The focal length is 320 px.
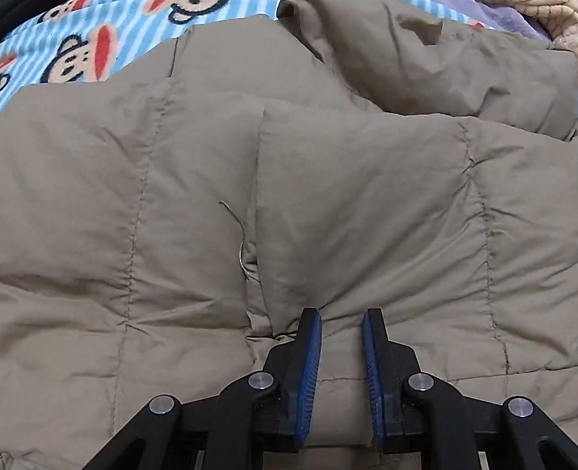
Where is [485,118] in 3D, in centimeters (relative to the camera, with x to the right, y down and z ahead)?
(11.2, -7.0, 15.5)

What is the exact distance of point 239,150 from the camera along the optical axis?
11.8 cm

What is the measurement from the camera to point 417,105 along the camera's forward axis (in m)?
0.153

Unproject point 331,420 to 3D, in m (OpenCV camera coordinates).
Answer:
(0.012, 0.060, 0.092)

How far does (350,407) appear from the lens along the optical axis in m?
0.093

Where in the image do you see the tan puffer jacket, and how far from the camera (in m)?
(317, 203), 0.112 m

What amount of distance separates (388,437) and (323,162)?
0.299 feet

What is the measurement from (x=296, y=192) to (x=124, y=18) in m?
0.237

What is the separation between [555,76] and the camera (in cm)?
15.4

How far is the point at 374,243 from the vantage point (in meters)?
0.112

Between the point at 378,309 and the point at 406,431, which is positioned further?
the point at 378,309

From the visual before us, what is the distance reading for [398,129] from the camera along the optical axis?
123mm

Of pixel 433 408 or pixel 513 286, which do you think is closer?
pixel 433 408

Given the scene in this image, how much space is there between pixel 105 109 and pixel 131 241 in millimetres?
61

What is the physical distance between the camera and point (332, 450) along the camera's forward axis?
0.306 ft

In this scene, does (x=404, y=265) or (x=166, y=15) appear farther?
(x=166, y=15)

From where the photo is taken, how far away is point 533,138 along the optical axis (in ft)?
0.451

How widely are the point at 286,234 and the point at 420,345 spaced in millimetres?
61
